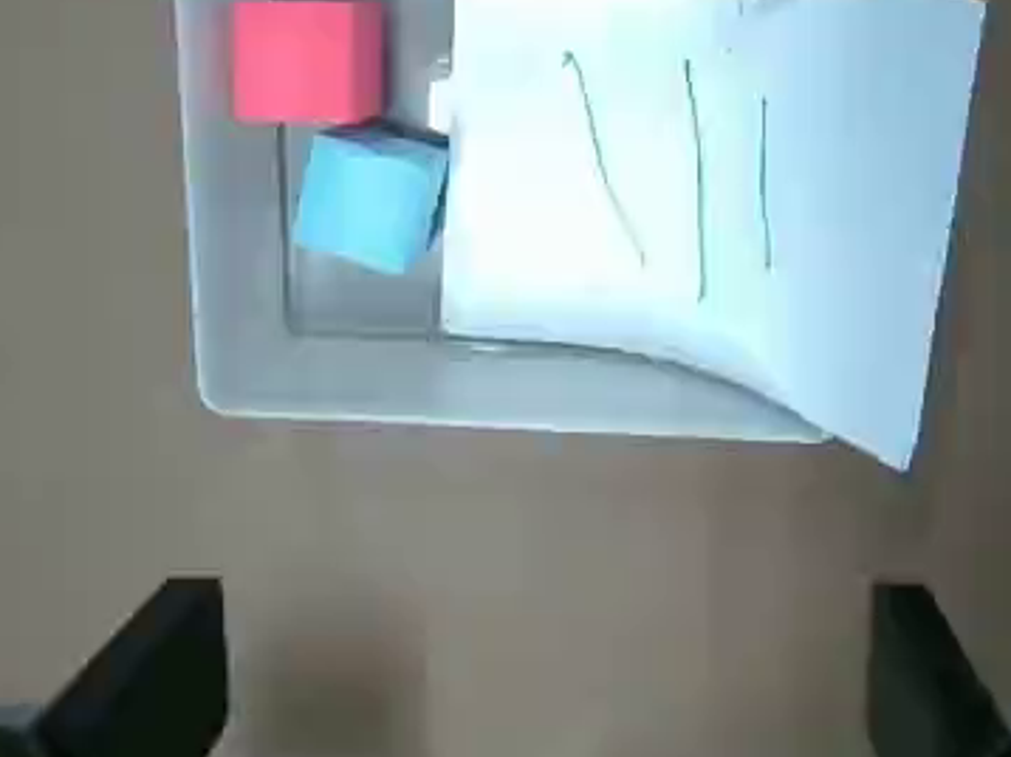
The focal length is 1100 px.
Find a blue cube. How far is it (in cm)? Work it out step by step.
Pixel: (368, 199)
Edge pixels: (358, 267), (384, 125)
Size in pixels = sqrt((384 - 358)^2 + (267 - 125)^2) = 144 px
Real size: about 7.9 cm
Distance from the camera = focal length * real size / size in pixels = 1100 * 7.9 / 144 = 60.3 cm
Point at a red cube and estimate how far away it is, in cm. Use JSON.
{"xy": [309, 60], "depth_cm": 54.6}
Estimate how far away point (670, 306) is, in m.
0.63
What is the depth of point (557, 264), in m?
0.62
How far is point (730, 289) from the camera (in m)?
0.62
